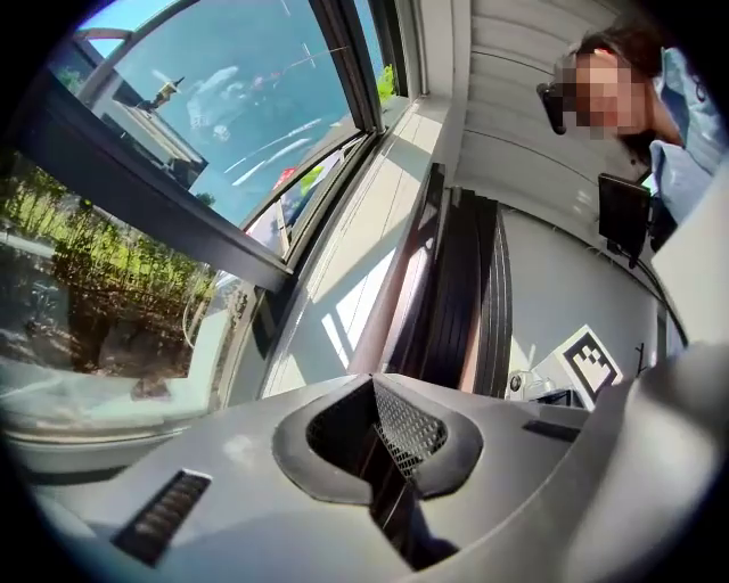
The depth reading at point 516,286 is 54.3 inches.
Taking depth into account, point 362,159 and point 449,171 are 57.2 inches apart.
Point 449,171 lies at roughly 59.7 inches from the camera.
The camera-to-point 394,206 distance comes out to 21.8 inches.
